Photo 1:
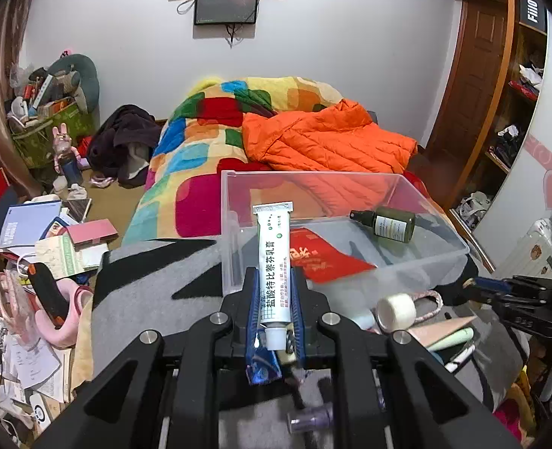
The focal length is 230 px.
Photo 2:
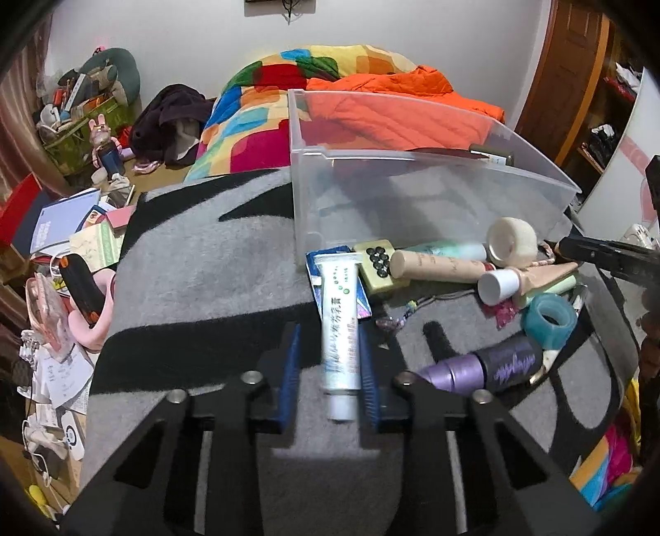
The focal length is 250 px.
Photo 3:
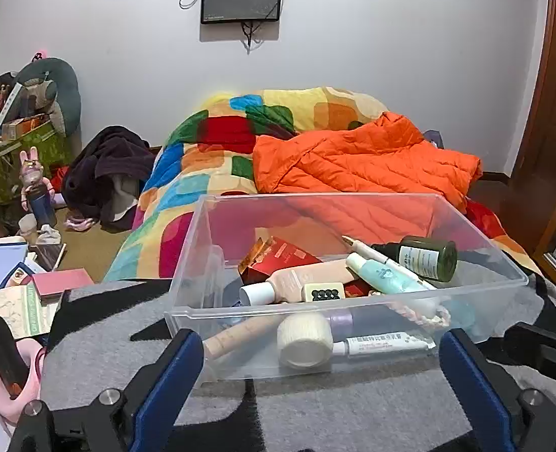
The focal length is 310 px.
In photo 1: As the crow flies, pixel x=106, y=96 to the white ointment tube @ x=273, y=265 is one hundred eighty-six centimetres.
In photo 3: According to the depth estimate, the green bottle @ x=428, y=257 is twenty-six centimetres from the camera.
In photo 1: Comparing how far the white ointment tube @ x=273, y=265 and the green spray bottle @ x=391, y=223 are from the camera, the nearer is the white ointment tube.
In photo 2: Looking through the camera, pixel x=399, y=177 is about twelve centimetres away.
